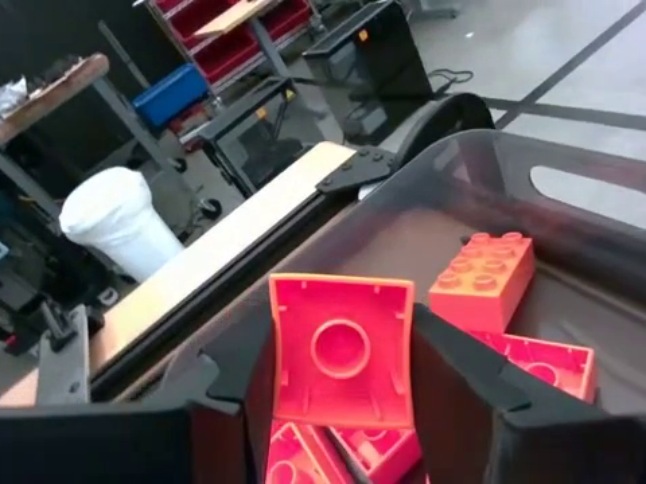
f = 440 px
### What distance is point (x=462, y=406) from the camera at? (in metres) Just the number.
0.073

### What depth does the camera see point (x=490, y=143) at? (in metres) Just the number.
0.207

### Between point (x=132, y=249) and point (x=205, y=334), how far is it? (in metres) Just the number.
1.681

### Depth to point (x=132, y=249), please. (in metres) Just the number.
1.723

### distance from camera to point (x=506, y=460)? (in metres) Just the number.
0.062

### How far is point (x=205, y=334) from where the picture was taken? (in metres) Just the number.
0.202

